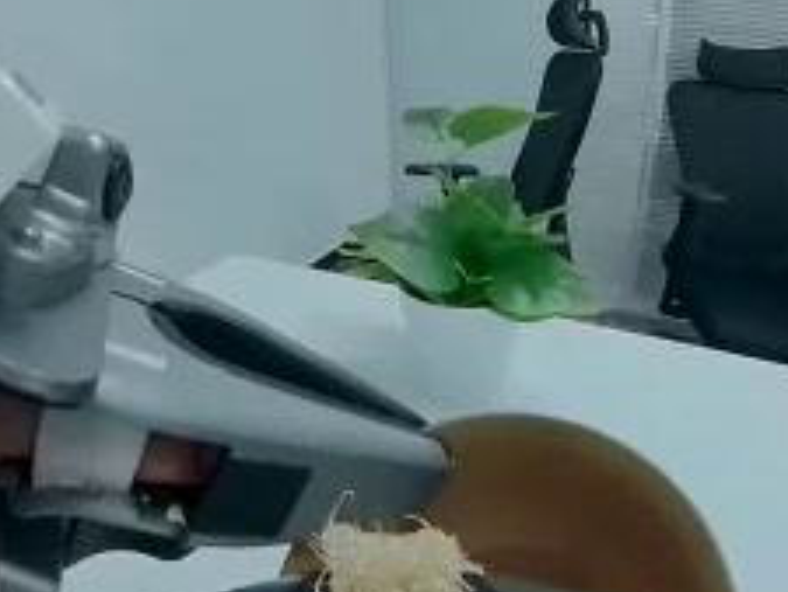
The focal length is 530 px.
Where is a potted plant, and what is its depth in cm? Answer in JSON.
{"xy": [478, 264], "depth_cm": 37.3}
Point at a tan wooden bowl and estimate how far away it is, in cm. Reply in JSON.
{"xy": [548, 502], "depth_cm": 14.6}
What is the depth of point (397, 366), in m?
0.481
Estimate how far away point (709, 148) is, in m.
1.372
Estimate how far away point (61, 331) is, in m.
0.079
